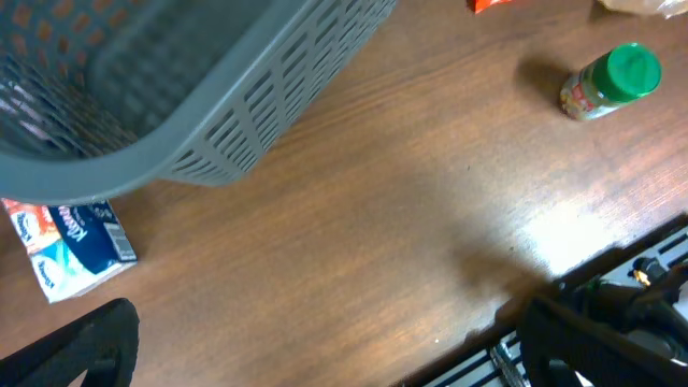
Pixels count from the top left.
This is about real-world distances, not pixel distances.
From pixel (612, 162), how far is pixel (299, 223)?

43.1 centimetres.

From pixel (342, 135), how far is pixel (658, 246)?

42.8 centimetres.

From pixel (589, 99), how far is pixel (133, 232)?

58.0 centimetres.

